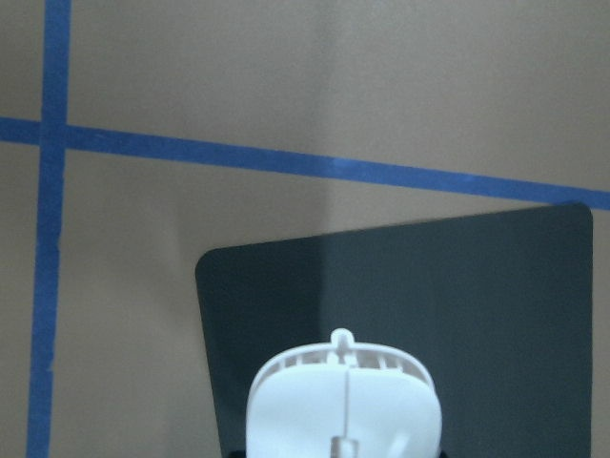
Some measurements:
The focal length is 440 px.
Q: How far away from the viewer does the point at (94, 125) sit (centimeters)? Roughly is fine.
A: Looks like 19 cm.
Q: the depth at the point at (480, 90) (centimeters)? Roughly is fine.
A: About 22 cm from the camera.
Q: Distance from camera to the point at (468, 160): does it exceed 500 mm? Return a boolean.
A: false
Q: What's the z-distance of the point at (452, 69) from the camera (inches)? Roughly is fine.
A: Around 8 in.
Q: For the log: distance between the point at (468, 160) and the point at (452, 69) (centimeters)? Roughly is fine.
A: Roughly 4 cm in a straight line.
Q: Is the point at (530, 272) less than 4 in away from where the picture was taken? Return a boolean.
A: false
